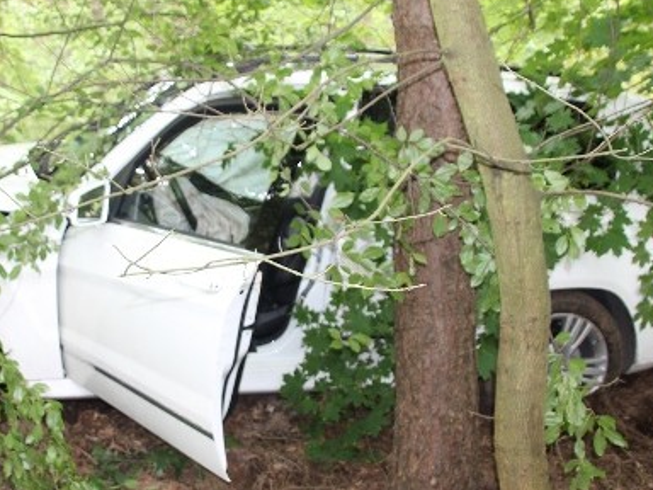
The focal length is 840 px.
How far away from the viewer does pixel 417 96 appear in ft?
9.30

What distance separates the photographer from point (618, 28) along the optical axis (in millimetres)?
3568

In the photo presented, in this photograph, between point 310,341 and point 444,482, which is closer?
point 444,482

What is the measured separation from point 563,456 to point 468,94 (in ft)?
7.78

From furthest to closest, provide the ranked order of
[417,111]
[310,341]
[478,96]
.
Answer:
[310,341] → [417,111] → [478,96]

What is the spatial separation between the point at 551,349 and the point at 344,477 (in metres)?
1.43

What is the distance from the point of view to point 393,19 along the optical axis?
9.58 feet

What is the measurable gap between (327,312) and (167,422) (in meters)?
0.85

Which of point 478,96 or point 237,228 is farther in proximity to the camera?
point 237,228

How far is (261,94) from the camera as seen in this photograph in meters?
2.64

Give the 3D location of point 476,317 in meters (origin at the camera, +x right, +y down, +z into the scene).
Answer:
(0.53, 0.26, 3.03)

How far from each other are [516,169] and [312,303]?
1.78m

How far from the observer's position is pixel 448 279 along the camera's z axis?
293cm

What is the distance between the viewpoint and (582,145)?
400 centimetres

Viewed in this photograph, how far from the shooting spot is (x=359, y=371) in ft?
12.2

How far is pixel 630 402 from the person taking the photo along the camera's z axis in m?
4.48

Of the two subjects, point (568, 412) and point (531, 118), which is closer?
point (568, 412)

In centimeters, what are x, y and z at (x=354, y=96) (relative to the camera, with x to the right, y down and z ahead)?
(9, -48, 273)

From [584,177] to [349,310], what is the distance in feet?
3.99

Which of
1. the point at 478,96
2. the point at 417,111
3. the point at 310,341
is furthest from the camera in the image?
the point at 310,341

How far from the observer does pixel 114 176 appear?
12.0 feet

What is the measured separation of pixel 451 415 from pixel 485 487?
670mm

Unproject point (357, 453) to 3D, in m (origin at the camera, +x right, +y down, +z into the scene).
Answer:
(0.14, 0.94, 3.81)
